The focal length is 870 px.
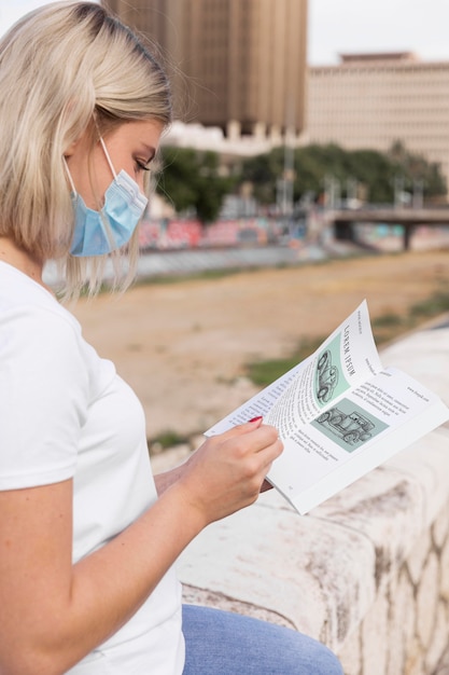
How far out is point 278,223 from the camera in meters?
53.5

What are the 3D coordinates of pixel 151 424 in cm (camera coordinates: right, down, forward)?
(-97, 115, 1155)

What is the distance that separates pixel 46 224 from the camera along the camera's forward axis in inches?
46.1

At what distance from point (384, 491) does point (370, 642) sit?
1.46 ft

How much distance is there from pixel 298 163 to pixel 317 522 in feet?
232

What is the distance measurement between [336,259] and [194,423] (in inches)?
1624

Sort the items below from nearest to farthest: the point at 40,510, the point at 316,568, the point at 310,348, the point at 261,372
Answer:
1. the point at 40,510
2. the point at 316,568
3. the point at 261,372
4. the point at 310,348

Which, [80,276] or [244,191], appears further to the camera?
[244,191]

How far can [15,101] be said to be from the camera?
1146 millimetres

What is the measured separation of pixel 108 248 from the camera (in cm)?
147

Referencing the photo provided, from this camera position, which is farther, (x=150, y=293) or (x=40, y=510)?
(x=150, y=293)

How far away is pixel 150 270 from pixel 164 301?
6.71 m

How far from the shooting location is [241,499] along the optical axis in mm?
1269

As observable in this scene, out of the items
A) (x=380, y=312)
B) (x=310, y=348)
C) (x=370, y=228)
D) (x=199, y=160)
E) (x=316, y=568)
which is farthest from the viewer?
(x=370, y=228)

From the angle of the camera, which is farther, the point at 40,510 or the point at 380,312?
the point at 380,312

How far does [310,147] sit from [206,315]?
181 ft

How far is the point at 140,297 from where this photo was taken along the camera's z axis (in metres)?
29.5

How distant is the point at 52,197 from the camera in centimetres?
115

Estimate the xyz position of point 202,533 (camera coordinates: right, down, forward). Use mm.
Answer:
(-58, 526, 2346)

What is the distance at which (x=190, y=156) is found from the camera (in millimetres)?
44219

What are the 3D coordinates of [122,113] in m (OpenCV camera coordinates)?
(-0.15, -0.32, 1.26)

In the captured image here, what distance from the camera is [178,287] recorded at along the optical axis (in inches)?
1278

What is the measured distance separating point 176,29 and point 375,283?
116 feet
